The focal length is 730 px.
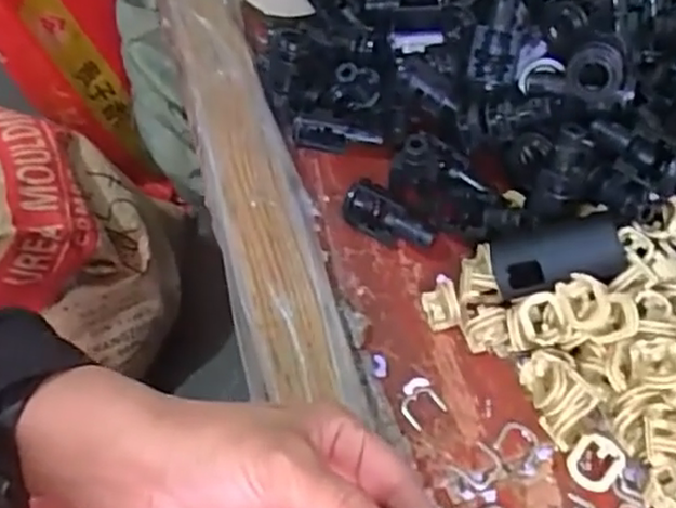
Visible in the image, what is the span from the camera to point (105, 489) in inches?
11.33

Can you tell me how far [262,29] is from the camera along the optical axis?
51.0 centimetres

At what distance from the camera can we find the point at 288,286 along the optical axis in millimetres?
381

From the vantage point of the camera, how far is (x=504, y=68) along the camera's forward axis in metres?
0.381

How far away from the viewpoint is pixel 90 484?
0.290m

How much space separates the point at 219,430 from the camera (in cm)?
27.3

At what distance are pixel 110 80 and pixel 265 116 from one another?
675 mm

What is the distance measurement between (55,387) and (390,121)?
0.238m

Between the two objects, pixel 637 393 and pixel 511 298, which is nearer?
pixel 637 393

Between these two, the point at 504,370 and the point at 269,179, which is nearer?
the point at 504,370

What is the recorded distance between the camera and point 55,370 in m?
0.298

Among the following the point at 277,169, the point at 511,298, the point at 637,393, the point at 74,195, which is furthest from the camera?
the point at 74,195

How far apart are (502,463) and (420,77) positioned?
21.1 cm

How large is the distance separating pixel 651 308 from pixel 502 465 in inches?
4.07

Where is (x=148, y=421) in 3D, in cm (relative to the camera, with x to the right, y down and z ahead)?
(-6.9, 6.2, 27.9)

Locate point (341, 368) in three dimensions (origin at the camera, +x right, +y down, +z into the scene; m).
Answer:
(0.002, 0.057, 0.369)

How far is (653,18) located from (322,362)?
254mm

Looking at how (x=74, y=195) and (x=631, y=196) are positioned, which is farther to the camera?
(x=74, y=195)

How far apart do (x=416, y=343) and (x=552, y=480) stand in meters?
0.092

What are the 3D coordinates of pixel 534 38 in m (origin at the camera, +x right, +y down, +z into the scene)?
(0.107, -0.116, 0.385)

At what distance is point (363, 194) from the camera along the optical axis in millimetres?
408

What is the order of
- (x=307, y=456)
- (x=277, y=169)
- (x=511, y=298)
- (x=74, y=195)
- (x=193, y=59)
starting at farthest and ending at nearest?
1. (x=74, y=195)
2. (x=193, y=59)
3. (x=277, y=169)
4. (x=511, y=298)
5. (x=307, y=456)

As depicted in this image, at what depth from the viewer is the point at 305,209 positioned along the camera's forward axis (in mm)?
418
